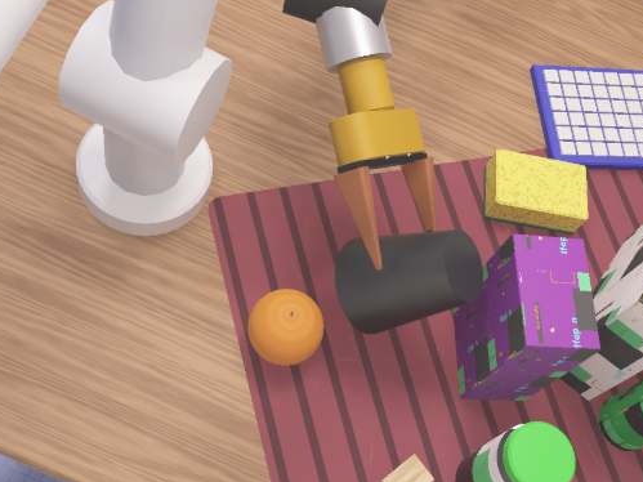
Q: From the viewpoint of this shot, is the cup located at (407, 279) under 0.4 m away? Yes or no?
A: No.
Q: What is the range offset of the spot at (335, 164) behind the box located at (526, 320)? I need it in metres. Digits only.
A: 0.215
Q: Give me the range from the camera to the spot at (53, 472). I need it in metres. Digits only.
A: 0.748
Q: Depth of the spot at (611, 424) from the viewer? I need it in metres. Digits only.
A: 0.828
